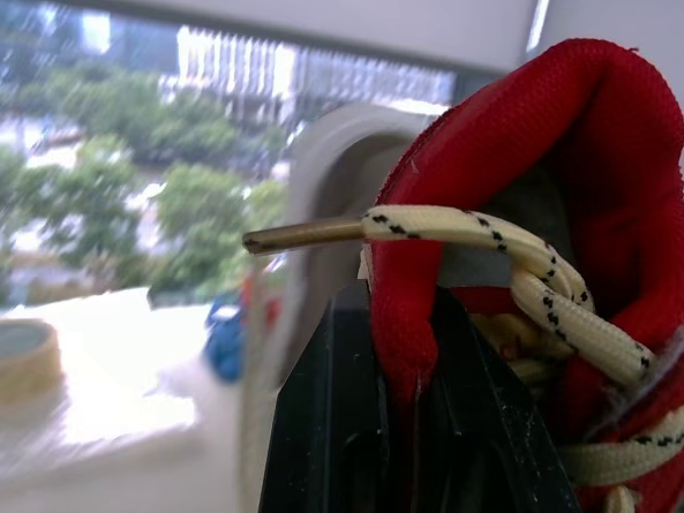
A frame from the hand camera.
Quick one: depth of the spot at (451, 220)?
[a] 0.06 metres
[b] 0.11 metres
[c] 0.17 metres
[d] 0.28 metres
[a]
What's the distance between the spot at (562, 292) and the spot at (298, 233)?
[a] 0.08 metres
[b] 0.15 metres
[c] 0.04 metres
[c]
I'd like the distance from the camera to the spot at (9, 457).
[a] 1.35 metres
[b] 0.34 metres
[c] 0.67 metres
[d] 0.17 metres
[b]
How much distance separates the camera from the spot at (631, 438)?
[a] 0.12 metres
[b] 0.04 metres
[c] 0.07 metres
[c]
